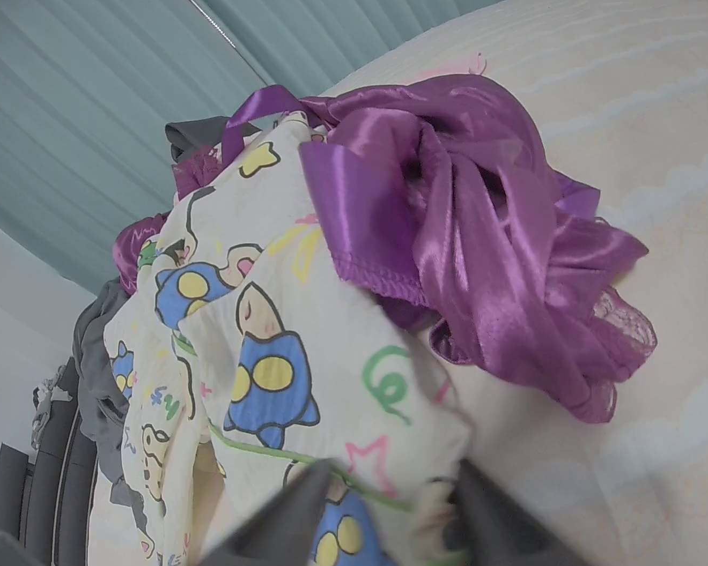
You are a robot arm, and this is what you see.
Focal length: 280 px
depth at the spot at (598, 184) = 3.6 inches
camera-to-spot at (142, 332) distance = 5.9 inches
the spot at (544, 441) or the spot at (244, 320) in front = The spot at (544, 441)
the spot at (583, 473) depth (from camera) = 1.8 inches
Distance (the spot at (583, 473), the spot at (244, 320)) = 4.3 inches
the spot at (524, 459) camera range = 2.3 inches
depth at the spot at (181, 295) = 3.8 inches
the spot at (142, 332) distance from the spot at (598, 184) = 10.0 inches
